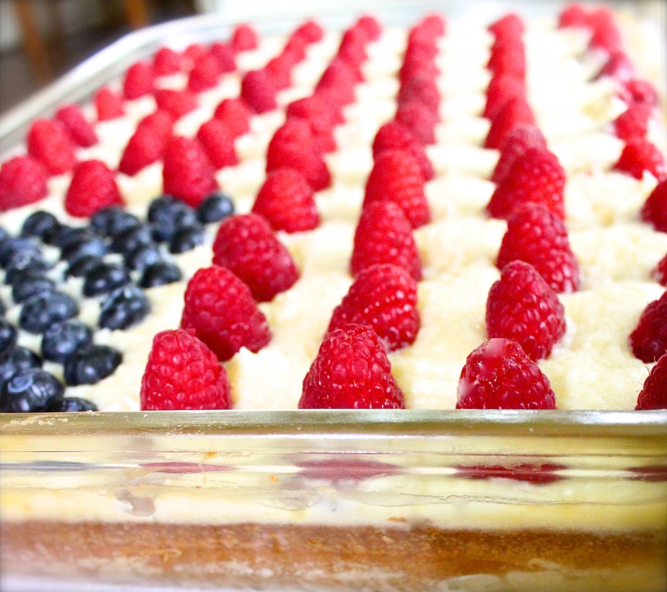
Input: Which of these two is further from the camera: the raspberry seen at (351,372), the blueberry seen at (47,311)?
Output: The blueberry is deeper.
